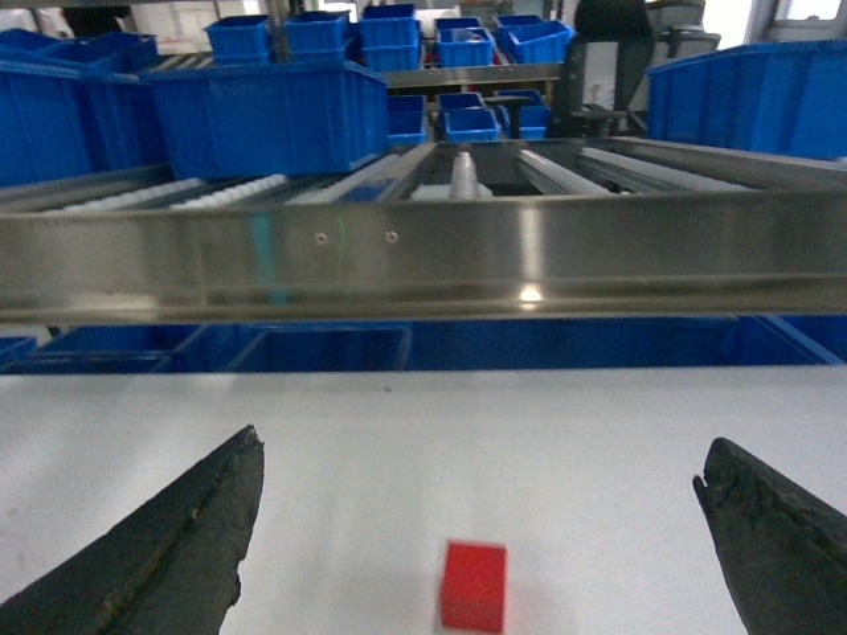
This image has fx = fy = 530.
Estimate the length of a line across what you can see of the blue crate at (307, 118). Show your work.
Actual size ≈ 41.1 cm
Edge pixels: (163, 124), (386, 116)
Size in pixels = √((386 − 163)² + (124 − 116)²) = 223 px
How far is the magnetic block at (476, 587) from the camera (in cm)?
29.1
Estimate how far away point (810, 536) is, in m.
0.074
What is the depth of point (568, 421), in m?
0.452
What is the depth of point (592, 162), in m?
1.101
